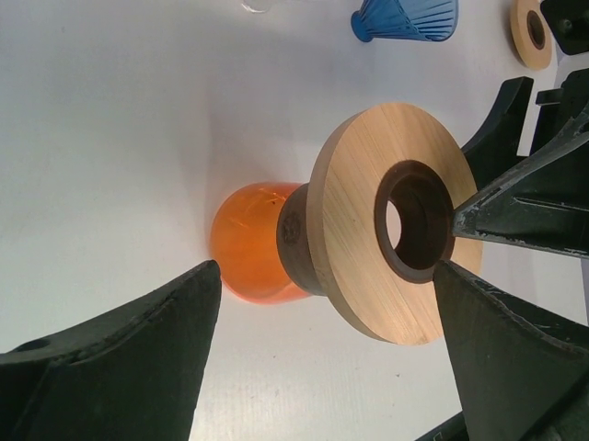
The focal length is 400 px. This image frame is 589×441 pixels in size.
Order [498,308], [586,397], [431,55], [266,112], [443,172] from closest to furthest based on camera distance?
[586,397], [498,308], [443,172], [266,112], [431,55]

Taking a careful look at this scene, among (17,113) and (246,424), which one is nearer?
(17,113)

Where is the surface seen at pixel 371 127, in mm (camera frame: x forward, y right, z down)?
(177, 35, -42)

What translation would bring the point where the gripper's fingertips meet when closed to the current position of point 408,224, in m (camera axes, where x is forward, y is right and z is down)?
(0.061, 0.049, -0.016)

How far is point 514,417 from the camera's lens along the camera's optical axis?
0.081m

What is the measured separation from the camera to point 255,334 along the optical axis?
11.49 inches

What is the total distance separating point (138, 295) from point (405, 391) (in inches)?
10.59

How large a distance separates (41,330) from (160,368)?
0.524 ft

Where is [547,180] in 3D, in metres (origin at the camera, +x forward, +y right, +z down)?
(0.181, 0.123, -0.020)

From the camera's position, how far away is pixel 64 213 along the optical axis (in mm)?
233

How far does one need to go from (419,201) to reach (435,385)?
28.9 centimetres

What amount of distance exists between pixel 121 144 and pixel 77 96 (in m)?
0.035

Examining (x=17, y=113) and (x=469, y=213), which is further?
(x=17, y=113)

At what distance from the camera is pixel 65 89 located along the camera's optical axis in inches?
9.41

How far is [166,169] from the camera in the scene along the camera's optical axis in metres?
0.267

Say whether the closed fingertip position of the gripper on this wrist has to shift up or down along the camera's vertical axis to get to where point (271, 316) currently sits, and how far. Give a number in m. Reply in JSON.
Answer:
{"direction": "down", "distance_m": 0.054}

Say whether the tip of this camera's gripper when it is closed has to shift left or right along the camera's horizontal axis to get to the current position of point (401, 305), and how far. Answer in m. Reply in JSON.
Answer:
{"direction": "right", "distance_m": 0.037}

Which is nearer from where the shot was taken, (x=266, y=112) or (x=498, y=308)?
(x=498, y=308)

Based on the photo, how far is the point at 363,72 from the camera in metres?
0.384

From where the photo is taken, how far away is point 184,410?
0.116m

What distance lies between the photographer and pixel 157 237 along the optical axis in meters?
0.260

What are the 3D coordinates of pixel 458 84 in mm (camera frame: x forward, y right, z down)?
(482, 208, -173)

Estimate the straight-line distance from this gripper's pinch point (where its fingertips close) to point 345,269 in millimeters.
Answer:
14

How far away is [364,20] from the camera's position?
36.7 centimetres

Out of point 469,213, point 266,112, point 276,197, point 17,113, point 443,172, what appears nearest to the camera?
point 469,213

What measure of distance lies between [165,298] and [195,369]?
31mm

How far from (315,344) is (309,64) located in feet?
0.785
